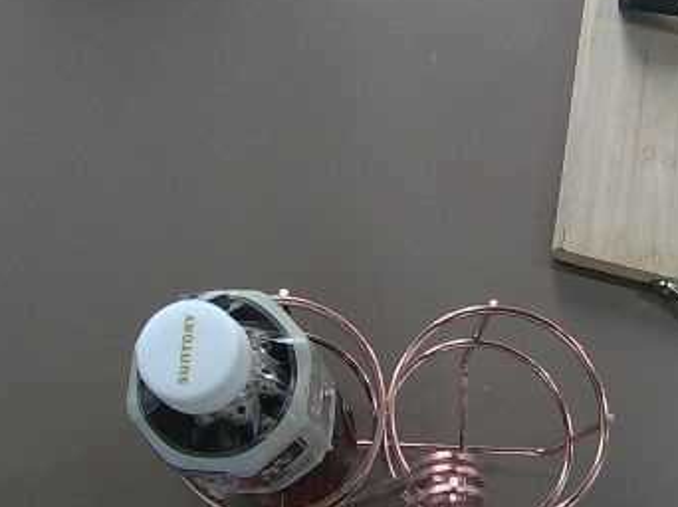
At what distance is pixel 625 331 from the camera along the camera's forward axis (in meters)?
0.52

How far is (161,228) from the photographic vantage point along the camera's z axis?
0.50 meters

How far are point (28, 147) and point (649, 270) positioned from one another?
350 mm

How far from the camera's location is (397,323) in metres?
0.50

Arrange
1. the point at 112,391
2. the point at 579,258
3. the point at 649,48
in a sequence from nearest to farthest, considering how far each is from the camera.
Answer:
the point at 112,391, the point at 579,258, the point at 649,48

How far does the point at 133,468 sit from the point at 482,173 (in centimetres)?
25.1

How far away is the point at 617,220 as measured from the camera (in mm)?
524

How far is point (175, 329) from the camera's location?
0.30 m

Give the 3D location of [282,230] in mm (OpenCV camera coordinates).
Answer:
(-31, -13, 508)

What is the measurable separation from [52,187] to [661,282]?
13.42 inches

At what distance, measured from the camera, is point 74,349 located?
18.62 inches

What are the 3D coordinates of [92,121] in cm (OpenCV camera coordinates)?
(-13.7, -7.3, 51.5)

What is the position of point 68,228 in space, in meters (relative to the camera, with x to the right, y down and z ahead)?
(-0.143, -0.013, 0.493)

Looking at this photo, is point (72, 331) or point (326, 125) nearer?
point (72, 331)

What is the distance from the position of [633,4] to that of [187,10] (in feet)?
0.90

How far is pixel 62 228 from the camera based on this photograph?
0.49m

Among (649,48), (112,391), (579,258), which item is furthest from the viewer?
(649,48)

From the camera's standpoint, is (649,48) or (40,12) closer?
(40,12)

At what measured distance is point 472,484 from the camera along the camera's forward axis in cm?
31.8

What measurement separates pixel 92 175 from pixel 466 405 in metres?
0.24

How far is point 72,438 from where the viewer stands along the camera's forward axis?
458mm

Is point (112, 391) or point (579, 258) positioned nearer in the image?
point (112, 391)

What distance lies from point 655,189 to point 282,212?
219mm
